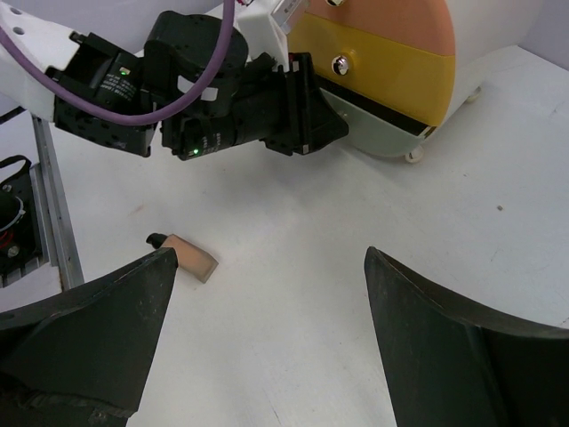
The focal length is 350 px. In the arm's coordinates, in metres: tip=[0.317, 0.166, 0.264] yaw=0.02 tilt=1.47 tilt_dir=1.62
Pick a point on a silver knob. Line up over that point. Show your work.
Silver knob: pixel (340, 64)
Where the gripper would land: (330, 364)
Offset right in the picture ≈ 0.044 m
Offset up in the picture ≈ 0.262 m
Picture right, in the arm's axes = (cos(yaw), sin(yaw)) = (cos(0.02), sin(0.02)) = (1.000, 0.020)
Picture up, in the arm's axes = (-sin(yaw), cos(yaw)) = (-0.020, 1.000)
Move = offset right · picture right + offset up · picture up = 0.044 · (1.000, 0.020) + 0.262 · (-0.020, 1.000) = (0.039, 0.263) m
Goal = tip + move = (0.317, 0.166) + (0.039, 0.263) = (0.356, 0.429) m
Length of the move = √(0.039² + 0.263²) = 0.266 m
Already lined up (within 0.02 m)? 0.266 ≥ 0.02, so no
